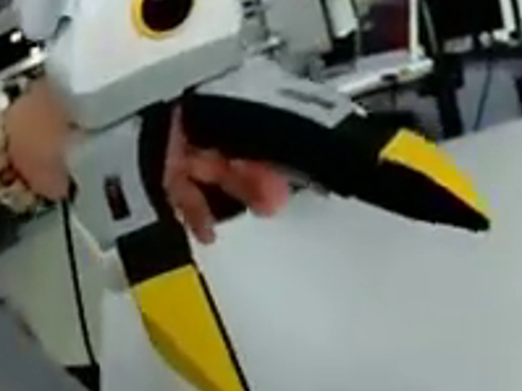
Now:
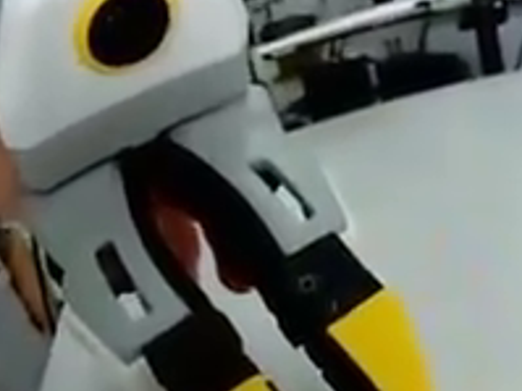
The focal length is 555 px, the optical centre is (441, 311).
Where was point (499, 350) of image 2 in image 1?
[498, 362]
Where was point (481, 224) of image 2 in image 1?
[467, 270]
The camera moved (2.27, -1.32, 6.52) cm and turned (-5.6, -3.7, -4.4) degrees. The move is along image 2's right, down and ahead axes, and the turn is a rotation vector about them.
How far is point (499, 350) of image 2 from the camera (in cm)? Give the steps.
Same point in image 1: (498, 362)
Lens distortion: small
With the camera's turn undone = (498, 362) rotated by (5.6, 3.7, 4.4) degrees = (532, 313)
Disparity in y = 313 - 350 = -37 px
Pixels from centre = 313 - 311 = 2 px
Depth = (focal length * move down - pixels from centre * move ahead) / disparity = (555 * (-1.32) - 2 * 6.52) / (-37) = (-732.6 - 13.04) / (-37) = -745.64 / (-37) = 20.2 cm
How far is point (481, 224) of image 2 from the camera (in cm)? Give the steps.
Same point in image 1: (467, 270)
Lens distortion: small
With the camera's turn undone = (467, 270) rotated by (5.6, 3.7, 4.4) degrees = (509, 218)
Disparity in x = 509 - 481 = 28 px
Pixels from centre = 509 - 441 = 68 px
Depth = (focal length * move right - pixels from centre * move ahead) / disparity = (555 * 2.27 - 68 * 6.52) / 28 = (1259.85 - 443.36) / 28 = 816.49 / 28 = 29.2 cm
